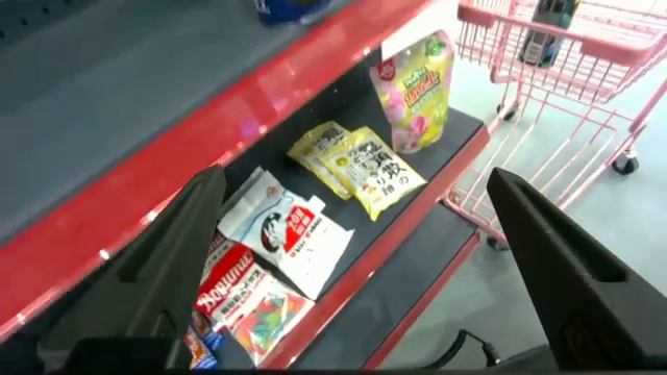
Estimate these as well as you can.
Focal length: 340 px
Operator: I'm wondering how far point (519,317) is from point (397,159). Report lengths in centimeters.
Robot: 65.3
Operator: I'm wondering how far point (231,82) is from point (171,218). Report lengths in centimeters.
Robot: 16.8
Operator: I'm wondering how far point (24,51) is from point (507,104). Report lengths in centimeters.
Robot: 136.1
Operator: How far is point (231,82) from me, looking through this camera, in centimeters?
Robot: 24.1
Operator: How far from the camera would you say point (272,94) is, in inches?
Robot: 10.0
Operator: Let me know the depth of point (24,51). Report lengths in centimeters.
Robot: 35.4
